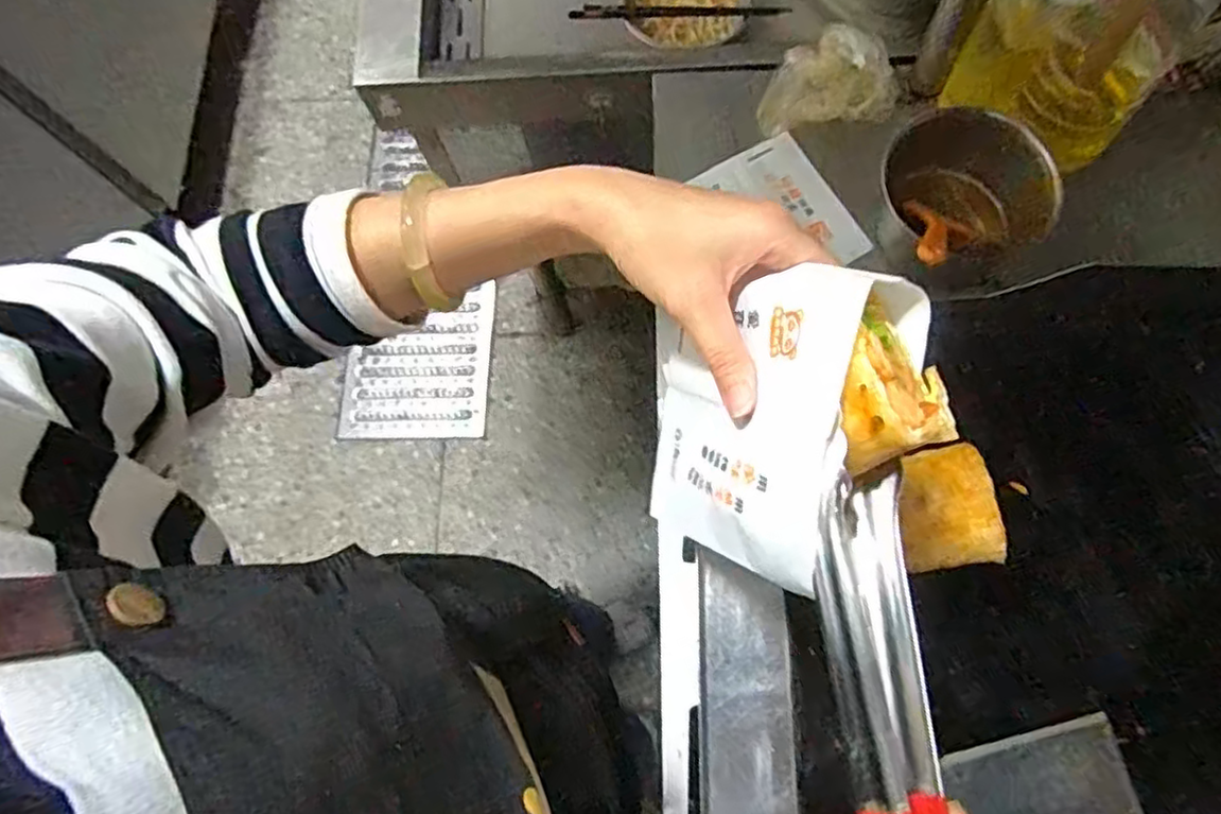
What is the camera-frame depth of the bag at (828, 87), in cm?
75.9
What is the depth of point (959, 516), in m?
0.449
